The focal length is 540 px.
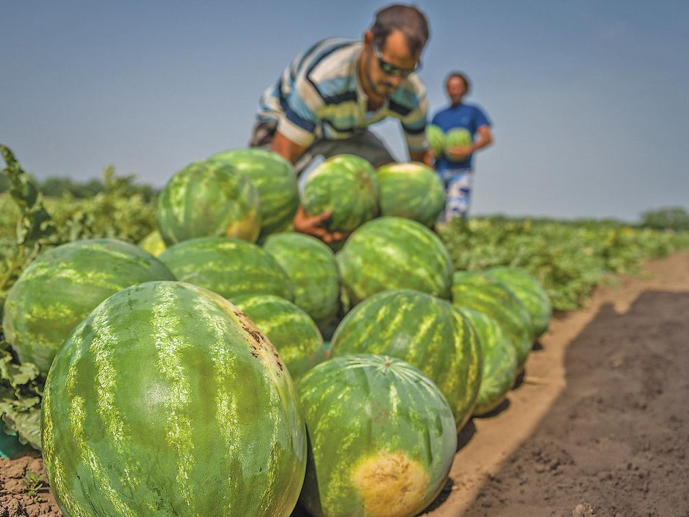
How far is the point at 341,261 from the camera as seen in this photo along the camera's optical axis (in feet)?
10.4

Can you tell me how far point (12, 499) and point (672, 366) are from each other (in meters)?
3.80

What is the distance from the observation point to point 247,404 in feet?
4.26

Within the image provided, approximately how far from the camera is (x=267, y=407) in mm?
1338

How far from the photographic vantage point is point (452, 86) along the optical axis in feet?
28.2

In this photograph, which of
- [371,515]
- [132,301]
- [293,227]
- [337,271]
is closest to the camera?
[132,301]

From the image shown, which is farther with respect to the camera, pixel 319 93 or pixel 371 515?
pixel 319 93

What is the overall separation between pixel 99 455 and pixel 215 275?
45.0 inches

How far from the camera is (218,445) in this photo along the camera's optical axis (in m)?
1.24

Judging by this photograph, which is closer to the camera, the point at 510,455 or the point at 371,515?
the point at 371,515

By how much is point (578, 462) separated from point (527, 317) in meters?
1.11

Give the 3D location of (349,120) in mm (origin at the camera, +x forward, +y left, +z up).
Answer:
(4769, -49, 1219)

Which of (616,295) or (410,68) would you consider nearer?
(410,68)

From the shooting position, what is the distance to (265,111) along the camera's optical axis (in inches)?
208

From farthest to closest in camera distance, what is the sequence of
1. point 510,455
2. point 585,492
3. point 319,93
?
point 319,93 → point 510,455 → point 585,492

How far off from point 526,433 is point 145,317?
6.63ft

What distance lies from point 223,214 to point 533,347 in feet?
8.95

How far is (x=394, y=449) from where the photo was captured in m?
1.69

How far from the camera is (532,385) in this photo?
3.39m

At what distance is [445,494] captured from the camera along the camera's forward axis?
2.05m

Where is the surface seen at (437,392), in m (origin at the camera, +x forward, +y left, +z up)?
(1.93, -0.33, -0.48)

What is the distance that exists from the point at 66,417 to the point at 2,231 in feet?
10.0

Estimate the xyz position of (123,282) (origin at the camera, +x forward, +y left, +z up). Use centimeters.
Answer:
(190, 77, -8)
